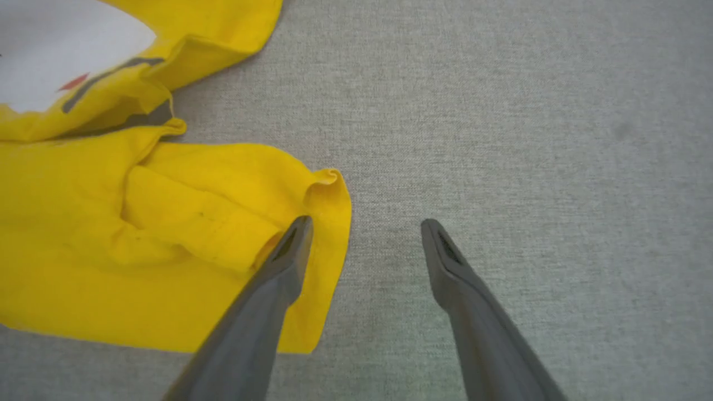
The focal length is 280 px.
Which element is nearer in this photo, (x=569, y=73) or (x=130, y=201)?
(x=130, y=201)

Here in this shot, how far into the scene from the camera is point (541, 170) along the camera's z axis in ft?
0.45

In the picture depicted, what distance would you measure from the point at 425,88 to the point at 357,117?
41 millimetres

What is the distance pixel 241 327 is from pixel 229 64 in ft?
0.46

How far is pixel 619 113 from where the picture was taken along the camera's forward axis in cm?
14.3

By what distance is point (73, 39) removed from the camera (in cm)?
14.9

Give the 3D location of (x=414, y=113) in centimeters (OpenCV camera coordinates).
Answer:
(3.1, -4.5, 14.5)

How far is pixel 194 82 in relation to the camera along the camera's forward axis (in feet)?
0.50

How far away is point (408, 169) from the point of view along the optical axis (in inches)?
5.38

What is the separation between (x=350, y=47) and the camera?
6.21 inches

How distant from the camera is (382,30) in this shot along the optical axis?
0.16 metres

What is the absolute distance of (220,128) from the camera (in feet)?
0.47

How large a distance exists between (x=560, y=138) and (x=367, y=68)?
4.27 inches

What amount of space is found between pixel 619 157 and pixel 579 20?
92 mm

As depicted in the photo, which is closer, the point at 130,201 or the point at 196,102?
the point at 130,201

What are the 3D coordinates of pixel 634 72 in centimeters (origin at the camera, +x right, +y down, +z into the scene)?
(16.0, -7.3, 15.0)

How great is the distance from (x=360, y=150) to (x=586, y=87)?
0.431 ft

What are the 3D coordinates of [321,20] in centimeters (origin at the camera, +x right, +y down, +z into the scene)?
(-2.1, -10.8, 16.4)

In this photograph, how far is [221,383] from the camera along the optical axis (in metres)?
0.05

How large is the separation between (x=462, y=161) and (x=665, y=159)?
0.356 ft

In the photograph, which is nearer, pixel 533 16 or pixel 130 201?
pixel 130 201
